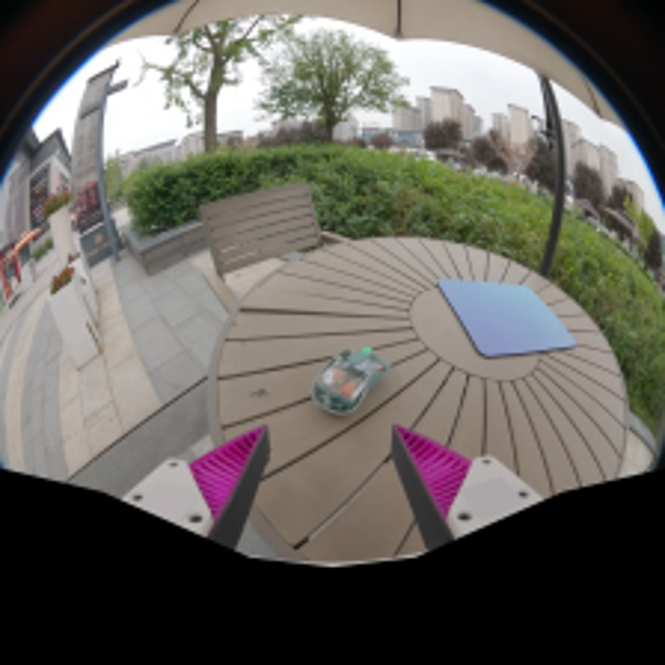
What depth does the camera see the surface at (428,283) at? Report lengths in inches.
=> 18.8in
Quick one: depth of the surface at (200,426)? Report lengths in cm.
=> 108.2cm
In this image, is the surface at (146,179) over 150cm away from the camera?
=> Yes
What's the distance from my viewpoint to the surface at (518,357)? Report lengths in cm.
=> 31.3cm
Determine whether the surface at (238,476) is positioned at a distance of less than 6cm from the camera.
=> No
